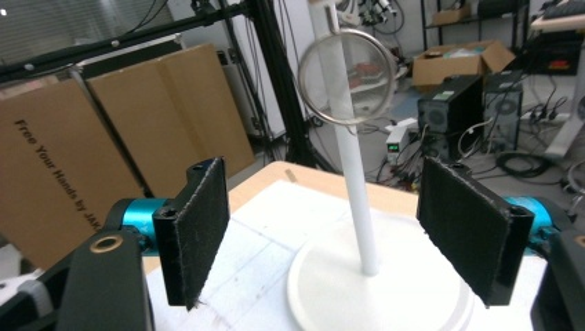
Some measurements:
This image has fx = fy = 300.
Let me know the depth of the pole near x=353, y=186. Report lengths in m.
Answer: 0.29 metres, roughly.
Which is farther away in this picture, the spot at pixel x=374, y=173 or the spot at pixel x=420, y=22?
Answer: The spot at pixel x=420, y=22, by depth.
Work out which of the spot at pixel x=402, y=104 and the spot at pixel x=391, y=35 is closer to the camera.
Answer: That would be the spot at pixel x=402, y=104.
